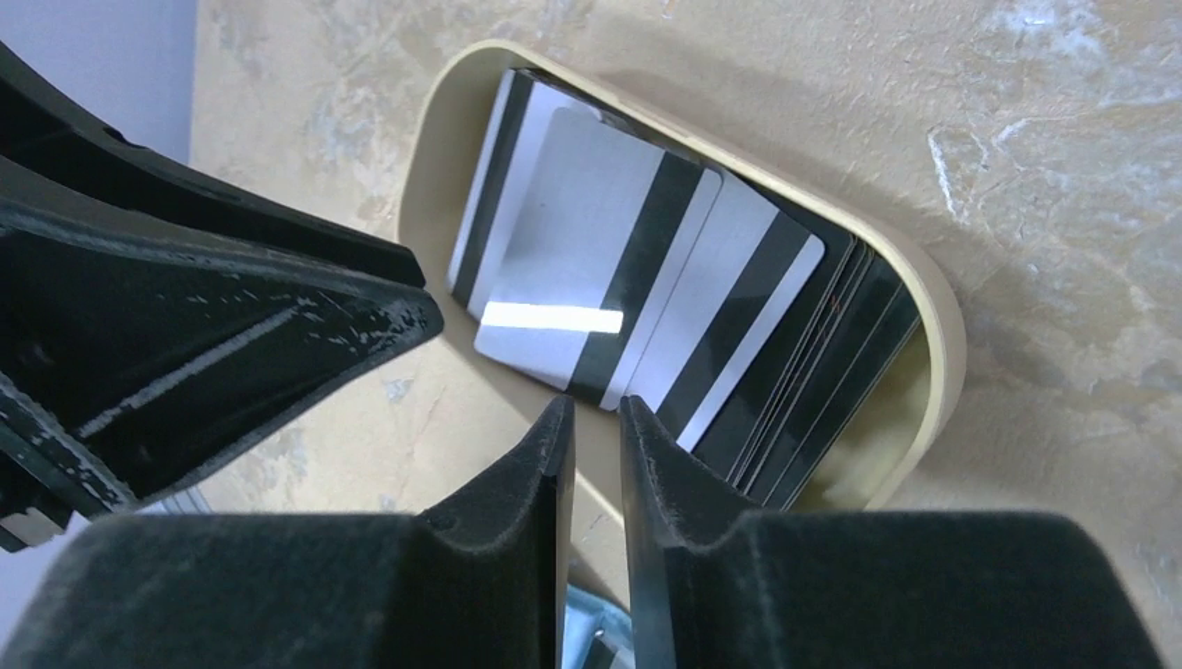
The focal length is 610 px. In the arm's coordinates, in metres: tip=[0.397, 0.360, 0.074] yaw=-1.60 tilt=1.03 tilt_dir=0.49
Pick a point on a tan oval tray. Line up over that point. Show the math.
Tan oval tray: at (896, 424)
Spot straight below the gripper: (685, 388)
Gap right in the picture ≈ 0.056 m
Gap up in the picture ≈ -0.006 m
Picture right, in the arm's axes = (cos(yaw), sin(yaw)) = (cos(-1.60), sin(-1.60)) = (-0.029, -1.000)
Picture up, in the arm's axes = (-sin(yaw), cos(yaw)) = (1.000, -0.029)
Move = gap right × picture right + gap up × picture up = 0.056 × (-0.029, -1.000) + (-0.006) × (1.000, -0.029) = (-0.008, -0.056) m
New position = tip + move = (0.397, 0.360) + (-0.008, -0.056) = (0.389, 0.304) m
Distance to move = √((-0.008)² + (-0.056)²) = 0.057 m
Already lined up (within 0.02 m)? 0.057 ≥ 0.02, so no
